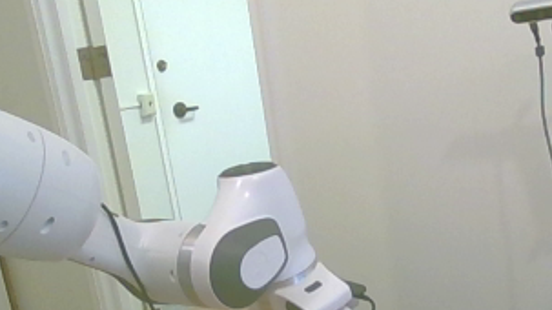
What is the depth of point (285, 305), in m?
0.817
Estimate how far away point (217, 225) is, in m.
0.748
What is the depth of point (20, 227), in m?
0.547
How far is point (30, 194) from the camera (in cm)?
53.9
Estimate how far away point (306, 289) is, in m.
0.821
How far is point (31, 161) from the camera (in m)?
0.541
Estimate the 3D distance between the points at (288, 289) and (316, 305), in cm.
4.2
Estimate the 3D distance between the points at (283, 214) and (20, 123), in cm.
31.3
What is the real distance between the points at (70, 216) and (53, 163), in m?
0.044
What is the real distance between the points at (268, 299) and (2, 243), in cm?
34.4
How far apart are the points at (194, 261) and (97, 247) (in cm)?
9.8
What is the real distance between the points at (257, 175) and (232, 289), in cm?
13.0
